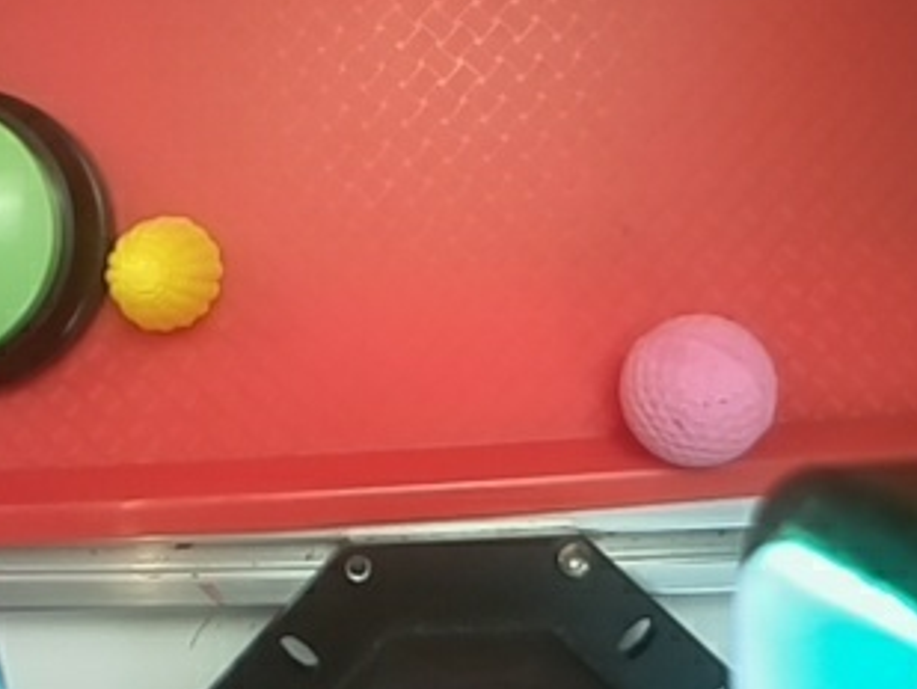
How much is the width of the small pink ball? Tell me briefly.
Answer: It's about 4.3 cm across.
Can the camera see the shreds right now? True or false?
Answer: false
